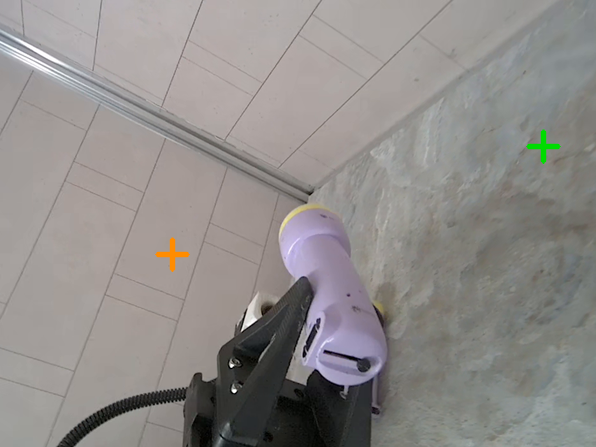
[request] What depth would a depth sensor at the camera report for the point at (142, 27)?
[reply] 64.5 centimeters
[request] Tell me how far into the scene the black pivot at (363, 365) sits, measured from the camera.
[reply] 21.2 centimeters
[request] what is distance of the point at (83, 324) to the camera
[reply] 66.8 centimeters
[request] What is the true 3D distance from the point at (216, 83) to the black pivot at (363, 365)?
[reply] 60.5 centimeters
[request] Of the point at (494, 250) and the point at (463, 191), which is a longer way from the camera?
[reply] the point at (463, 191)
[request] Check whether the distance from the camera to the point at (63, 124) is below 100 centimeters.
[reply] yes
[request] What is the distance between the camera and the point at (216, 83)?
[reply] 71.8 centimeters
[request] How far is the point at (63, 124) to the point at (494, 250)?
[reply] 70.6 centimeters
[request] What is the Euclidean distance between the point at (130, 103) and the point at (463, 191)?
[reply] 60.3 centimeters
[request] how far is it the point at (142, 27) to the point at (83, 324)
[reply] 45.1 centimeters
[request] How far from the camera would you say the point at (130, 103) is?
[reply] 78.2 centimeters
